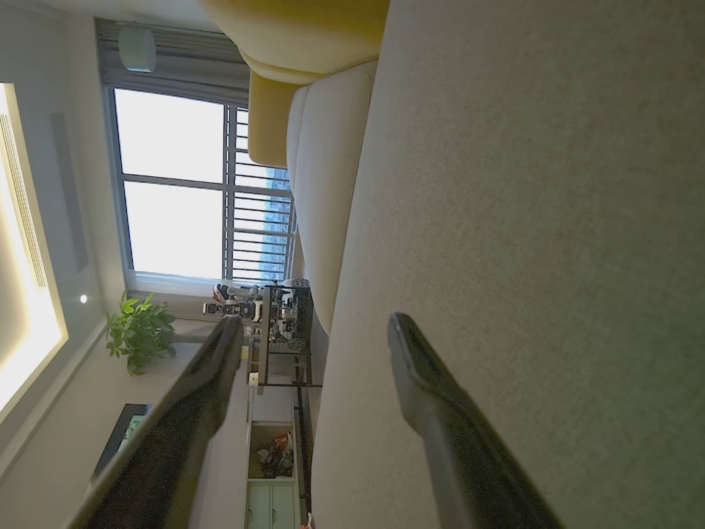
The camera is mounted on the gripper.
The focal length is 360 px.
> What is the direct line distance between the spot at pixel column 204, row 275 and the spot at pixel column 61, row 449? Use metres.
1.980
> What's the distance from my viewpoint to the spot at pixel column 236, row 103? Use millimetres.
2932
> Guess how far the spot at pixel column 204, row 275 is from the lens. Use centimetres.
382.7
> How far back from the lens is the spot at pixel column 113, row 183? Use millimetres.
3122
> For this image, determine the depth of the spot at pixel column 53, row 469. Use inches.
85.7
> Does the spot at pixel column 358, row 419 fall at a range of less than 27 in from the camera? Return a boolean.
True
